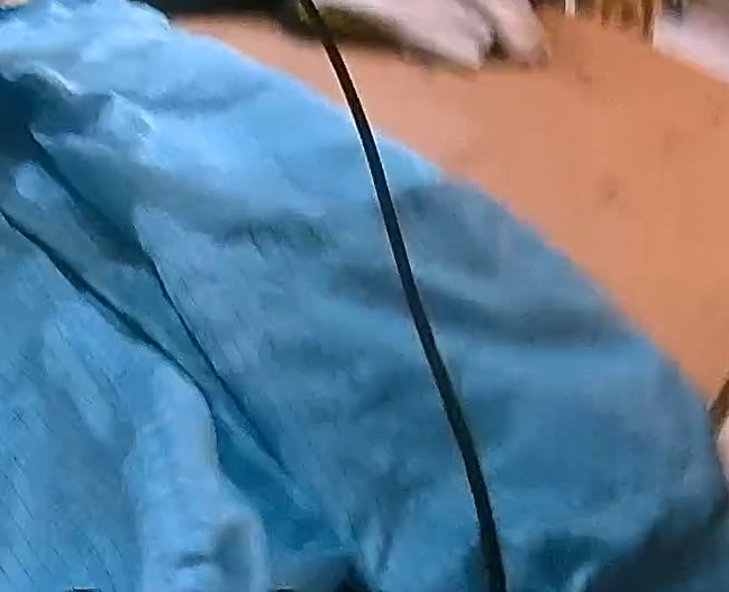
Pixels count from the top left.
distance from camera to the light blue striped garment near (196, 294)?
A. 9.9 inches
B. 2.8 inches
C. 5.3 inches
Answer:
A
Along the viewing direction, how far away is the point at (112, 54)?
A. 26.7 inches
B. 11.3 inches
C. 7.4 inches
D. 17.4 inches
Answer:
D
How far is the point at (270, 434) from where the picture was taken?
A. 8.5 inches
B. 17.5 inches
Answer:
A
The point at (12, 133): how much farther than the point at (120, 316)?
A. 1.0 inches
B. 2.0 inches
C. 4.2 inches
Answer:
C
